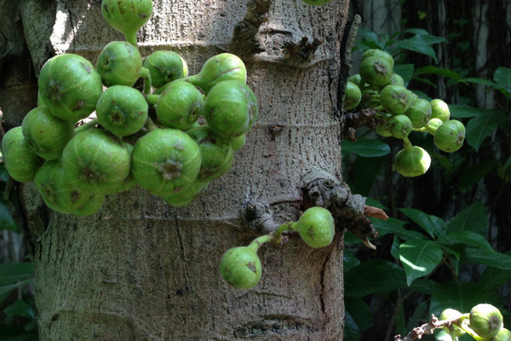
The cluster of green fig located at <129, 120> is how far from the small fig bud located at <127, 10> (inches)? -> Approximately 3 in
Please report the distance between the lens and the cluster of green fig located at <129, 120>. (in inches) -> Approximately 17 in
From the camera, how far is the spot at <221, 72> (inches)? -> Approximately 18 in
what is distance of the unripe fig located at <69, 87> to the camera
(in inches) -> Approximately 17 in
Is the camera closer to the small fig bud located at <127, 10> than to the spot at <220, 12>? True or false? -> True
